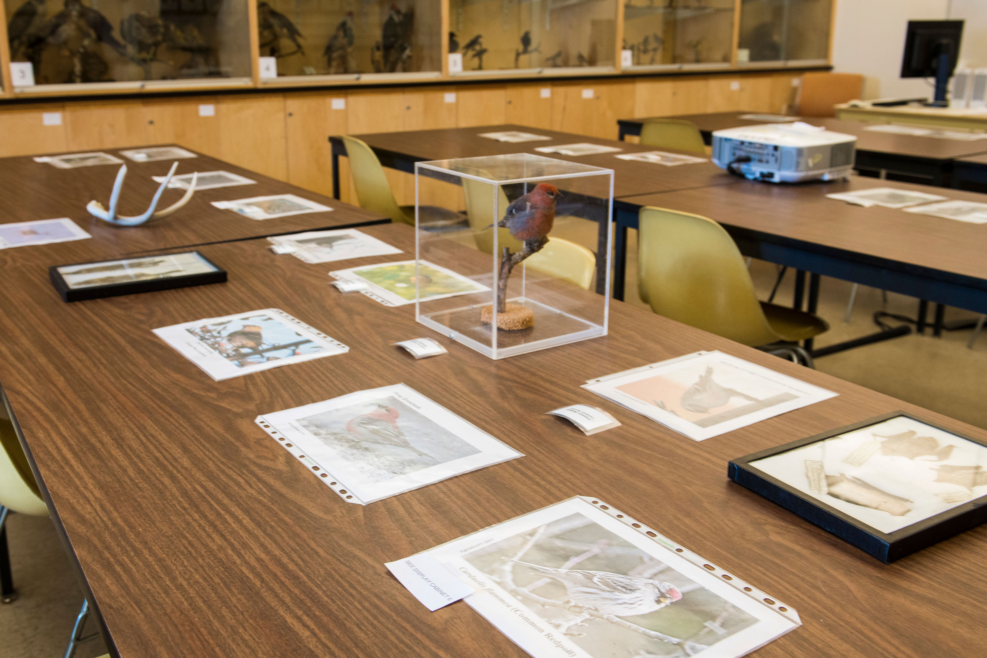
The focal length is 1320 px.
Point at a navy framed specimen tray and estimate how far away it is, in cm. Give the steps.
Position in the image: (133, 275)
Edges: (52, 283), (224, 269)
Size in the image = √((224 - 52)² + (283 - 269)²) = 173 px
True size ≈ 26.8 cm
Depth = focal length · true size / size in the image = 1320 · 26.8 / 173 = 204.5 cm
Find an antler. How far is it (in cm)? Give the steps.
Position in the image: (150, 211)
Edges: (89, 213), (194, 189)
Size in the image = √((194 - 89)² + (213 - 189)²) = 108 px
True size ≈ 20.2 cm
Depth = focal length · true size / size in the image = 1320 · 20.2 / 108 = 246.9 cm
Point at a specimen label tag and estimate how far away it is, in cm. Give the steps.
Position in the image: (428, 581)
Edges: (386, 562), (462, 597)
Size in the image = √((462 - 386)² + (597 - 562)²) = 84 px
True size ≈ 8.1 cm
Depth = focal length · true size / size in the image = 1320 · 8.1 / 84 = 127.3 cm
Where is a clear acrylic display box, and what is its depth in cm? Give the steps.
Position in the image: (533, 279)
Edges: (505, 155), (523, 352)
Size in the image = √((523 - 505)² + (352 - 155)²) = 198 px
True size ≈ 27.7 cm
Depth = focal length · true size / size in the image = 1320 · 27.7 / 198 = 184.7 cm
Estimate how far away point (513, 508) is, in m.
1.385
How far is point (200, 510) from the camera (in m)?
1.379
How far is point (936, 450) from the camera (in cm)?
145.4
